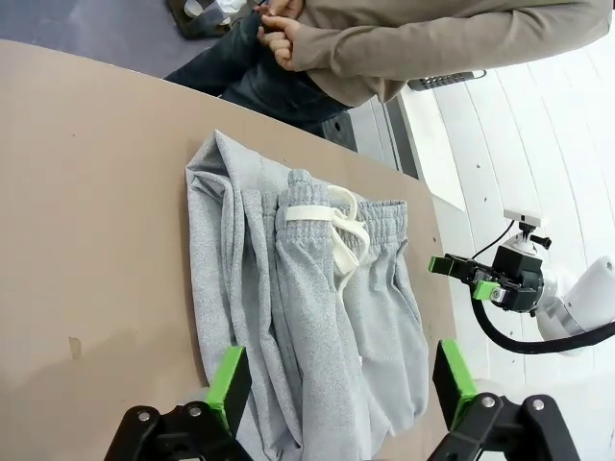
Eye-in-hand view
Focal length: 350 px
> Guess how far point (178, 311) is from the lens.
21.2 cm
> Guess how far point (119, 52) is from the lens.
110.6 cm
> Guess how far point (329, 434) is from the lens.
20.8 cm
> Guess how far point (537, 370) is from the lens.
139.5 cm
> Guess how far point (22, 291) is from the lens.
13.3 cm
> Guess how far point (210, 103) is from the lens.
27.3 cm
